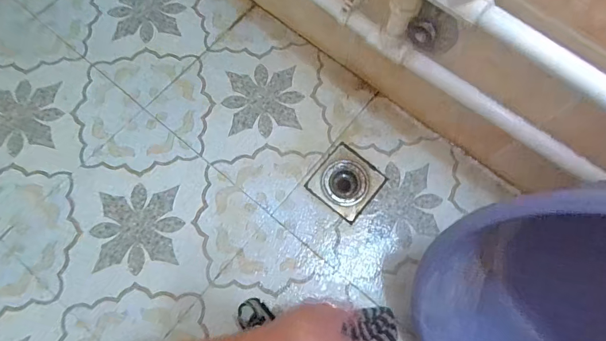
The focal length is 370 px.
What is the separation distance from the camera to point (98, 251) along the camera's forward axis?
568 mm

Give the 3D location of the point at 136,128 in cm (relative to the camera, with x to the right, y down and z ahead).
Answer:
(-28.3, -7.1, 62.5)

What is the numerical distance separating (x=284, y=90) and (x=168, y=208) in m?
0.28

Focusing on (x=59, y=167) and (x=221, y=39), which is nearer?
(x=59, y=167)

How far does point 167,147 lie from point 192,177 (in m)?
0.07

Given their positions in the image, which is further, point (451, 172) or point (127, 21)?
point (127, 21)

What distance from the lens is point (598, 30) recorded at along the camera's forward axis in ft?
1.15

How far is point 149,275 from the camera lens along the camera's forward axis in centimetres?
56.5

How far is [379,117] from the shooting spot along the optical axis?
0.65m

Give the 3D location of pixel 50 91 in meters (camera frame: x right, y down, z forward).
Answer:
(-0.439, -0.137, 0.641)

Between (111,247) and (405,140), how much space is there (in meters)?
0.51

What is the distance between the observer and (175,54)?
0.67 m

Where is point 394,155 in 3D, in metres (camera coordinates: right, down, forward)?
(0.157, -0.026, 0.632)

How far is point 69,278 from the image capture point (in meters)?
0.56

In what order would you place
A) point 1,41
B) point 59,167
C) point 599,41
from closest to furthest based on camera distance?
point 599,41 < point 59,167 < point 1,41

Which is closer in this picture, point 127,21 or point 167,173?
point 167,173

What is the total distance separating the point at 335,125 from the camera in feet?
2.11

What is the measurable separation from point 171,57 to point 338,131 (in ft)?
1.10

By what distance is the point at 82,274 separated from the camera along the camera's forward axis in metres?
0.56

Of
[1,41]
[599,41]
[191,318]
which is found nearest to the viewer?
[599,41]

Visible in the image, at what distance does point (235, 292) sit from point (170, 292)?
0.10 meters

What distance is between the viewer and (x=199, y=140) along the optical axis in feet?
2.07

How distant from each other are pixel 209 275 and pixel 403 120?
416mm
